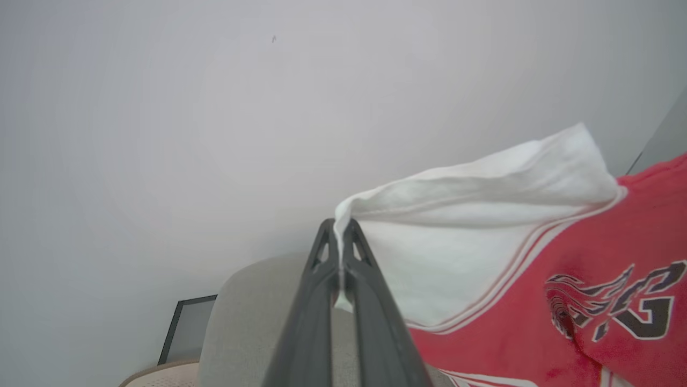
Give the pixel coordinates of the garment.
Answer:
(461, 252)

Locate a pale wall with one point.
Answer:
(214,108)

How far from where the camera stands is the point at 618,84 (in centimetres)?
44.6

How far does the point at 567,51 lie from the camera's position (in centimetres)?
41.2
